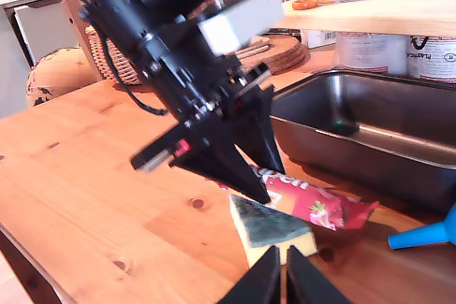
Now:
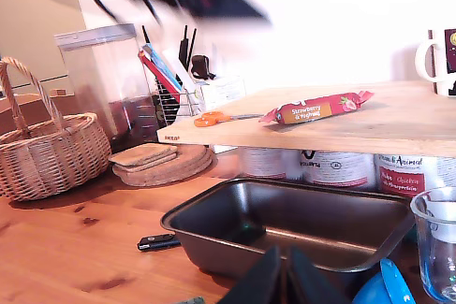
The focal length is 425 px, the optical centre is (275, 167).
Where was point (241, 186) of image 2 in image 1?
[336, 79]
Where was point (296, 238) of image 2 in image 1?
[392, 138]
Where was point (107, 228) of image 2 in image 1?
hidden
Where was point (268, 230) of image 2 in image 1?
[361, 127]
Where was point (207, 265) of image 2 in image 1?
[297, 155]
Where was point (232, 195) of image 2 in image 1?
[326, 87]
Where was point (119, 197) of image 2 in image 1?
hidden
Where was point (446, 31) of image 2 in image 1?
out of view
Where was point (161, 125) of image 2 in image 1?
hidden
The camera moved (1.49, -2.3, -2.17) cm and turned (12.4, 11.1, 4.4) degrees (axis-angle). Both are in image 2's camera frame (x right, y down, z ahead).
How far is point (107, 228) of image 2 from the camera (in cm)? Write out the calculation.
In image 1: hidden, so can't triangulate
Depth by eye ≈ 68.5 cm
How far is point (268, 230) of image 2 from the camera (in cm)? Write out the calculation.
In image 1: (361, 127)
Lens distortion: small
With the camera's turn undone = (361, 127) rotated by (-12.4, -11.1, -4.4) degrees = (278, 216)
Disparity in y = 216 − 230 = -14 px
Pixels from centre = 216 − 167 = 49 px
Depth = (focal length × move down − pixels from centre × move ahead) / disparity = (425 × (-2.3) − 49 × (-2.17)) / (-14) = (-977.5 − (-106.33)) / (-14) = -871.17 / (-14) = 62.2 cm
